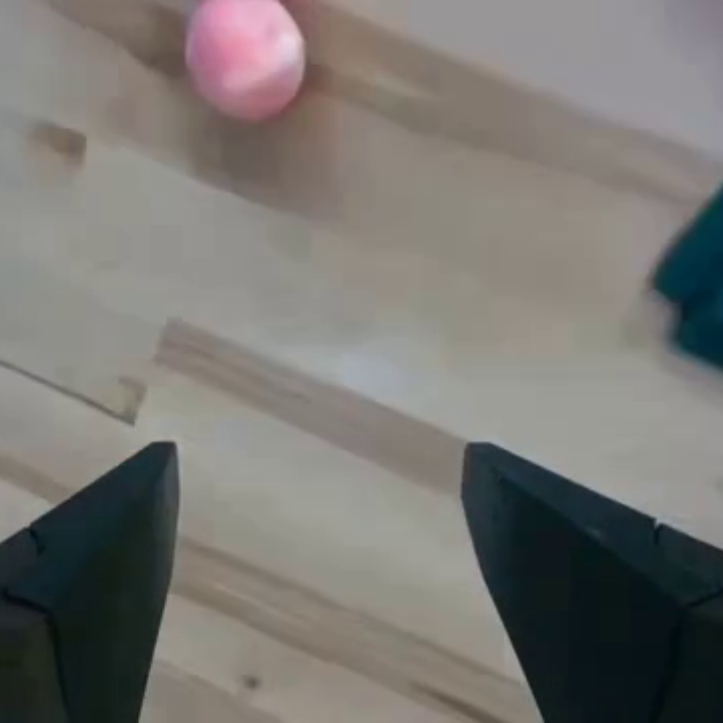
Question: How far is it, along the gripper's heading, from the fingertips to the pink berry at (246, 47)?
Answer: 88 mm

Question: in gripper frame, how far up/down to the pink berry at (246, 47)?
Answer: 72 mm up

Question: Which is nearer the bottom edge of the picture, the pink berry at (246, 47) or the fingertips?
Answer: the fingertips

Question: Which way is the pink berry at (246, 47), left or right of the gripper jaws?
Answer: left

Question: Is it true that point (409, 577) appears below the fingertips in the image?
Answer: yes

